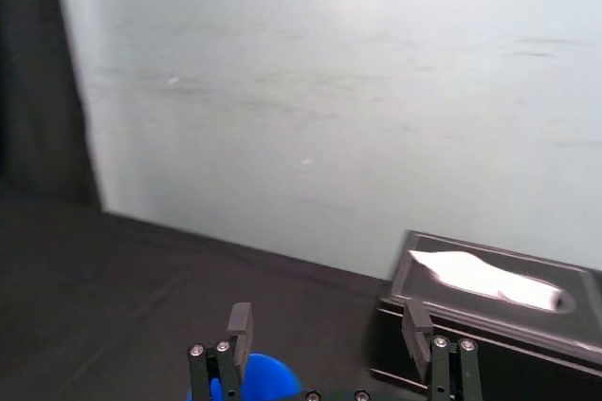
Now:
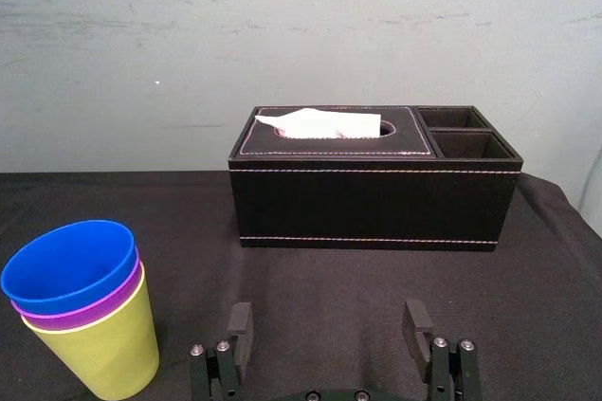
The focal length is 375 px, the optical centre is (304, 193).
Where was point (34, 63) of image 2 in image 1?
[212, 129]
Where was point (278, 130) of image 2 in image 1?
[431, 272]
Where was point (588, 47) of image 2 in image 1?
out of view
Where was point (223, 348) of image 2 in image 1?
on the gripper
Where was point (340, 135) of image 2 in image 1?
[503, 296]
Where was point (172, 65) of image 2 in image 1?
[323, 150]
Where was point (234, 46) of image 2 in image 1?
[386, 143]
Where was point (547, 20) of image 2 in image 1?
out of view
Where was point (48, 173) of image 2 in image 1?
[205, 238]
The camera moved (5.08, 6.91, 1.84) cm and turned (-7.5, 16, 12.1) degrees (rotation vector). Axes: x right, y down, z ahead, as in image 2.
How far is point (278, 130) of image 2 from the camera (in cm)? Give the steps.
Same point in image 1: (431, 272)
Lens distortion: small
Without the rotation = (431, 272) rotated by (7.5, -16, -12.1) degrees = (329, 203)
Disparity in y = 203 - 130 = 73 px
Pixels from centre = 203 - 193 = 10 px
Depth = (focal length × move down - pixels from centre × move ahead) / disparity = (375 × 6.91 - 10 × 1.84) / 73 = (2591.25 - 18.4) / 73 = 2572.85 / 73 = 35.2 cm
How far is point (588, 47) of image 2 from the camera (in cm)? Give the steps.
Same point in image 1: out of view, so can't triangulate
Estimated depth ≈ 62.1 cm
